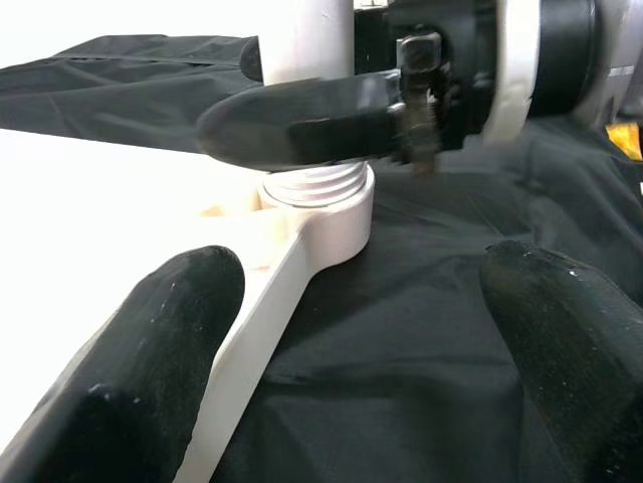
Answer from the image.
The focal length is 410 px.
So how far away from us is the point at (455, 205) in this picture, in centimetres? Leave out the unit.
27.9

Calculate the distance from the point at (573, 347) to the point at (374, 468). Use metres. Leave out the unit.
0.115

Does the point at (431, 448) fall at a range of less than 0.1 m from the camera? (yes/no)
No

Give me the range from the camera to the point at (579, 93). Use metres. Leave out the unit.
0.128

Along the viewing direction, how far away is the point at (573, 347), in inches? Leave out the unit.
2.6

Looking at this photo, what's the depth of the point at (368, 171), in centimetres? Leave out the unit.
22.6

